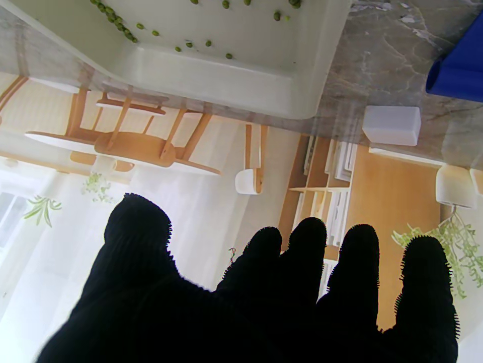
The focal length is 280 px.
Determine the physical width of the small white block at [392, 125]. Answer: about 6.3cm
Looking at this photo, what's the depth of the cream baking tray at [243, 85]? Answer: about 29.0cm
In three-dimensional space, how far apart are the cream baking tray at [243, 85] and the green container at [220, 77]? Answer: about 2.6cm
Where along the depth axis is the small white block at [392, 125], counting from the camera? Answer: about 31.1cm
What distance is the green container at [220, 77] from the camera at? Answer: about 29.1cm
